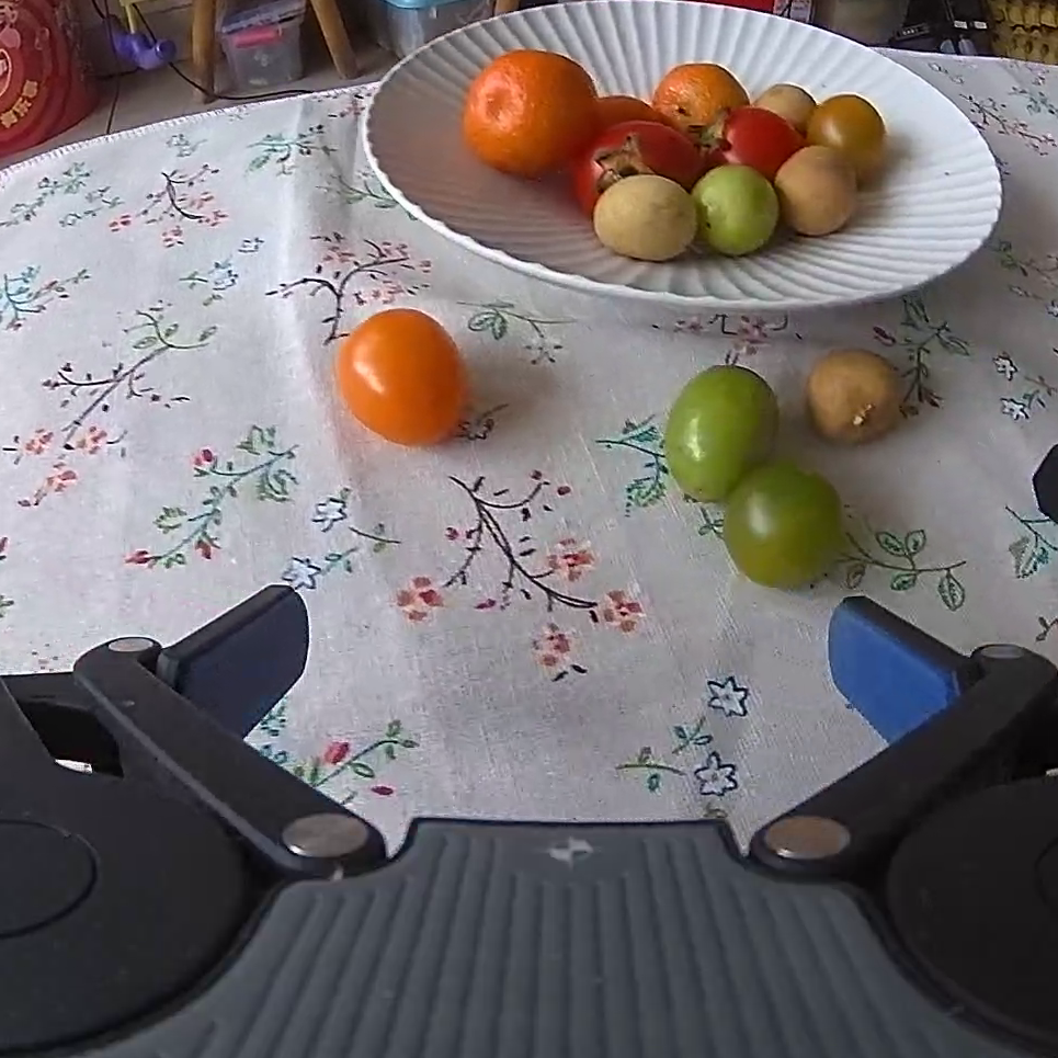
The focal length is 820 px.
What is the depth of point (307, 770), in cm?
14.5
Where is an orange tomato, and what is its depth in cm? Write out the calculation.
Location: (401, 370)
Edges: (364, 321), (443, 439)
Span in the image = √((443 − 364)² + (439 − 321)²) = 142 px
Physical span ≈ 3.5 cm
Distance from the camera = focal length × physical span / span in the image = 820 × 3.5 / 142 = 20.2 cm
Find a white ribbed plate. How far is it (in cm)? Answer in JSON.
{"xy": [931, 212], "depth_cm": 22.7}
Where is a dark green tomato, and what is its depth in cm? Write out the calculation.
Location: (785, 513)
Edges: (783, 462), (783, 589)
Span in the image = 589 − 462 = 127 px
Physical span ≈ 2.7 cm
Distance from the camera = focal length × physical span / span in the image = 820 × 2.7 / 127 = 17.4 cm
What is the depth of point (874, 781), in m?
0.07
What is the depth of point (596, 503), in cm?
19.3
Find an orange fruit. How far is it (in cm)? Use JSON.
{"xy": [529, 117], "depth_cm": 22.9}
